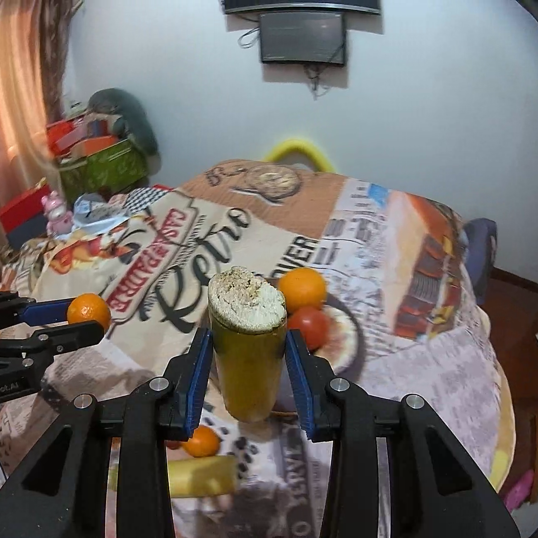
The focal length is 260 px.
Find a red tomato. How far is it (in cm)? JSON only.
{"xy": [312, 322], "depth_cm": 26.2}
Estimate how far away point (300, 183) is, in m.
0.556
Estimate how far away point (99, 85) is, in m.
1.206
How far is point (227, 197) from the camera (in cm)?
51.4
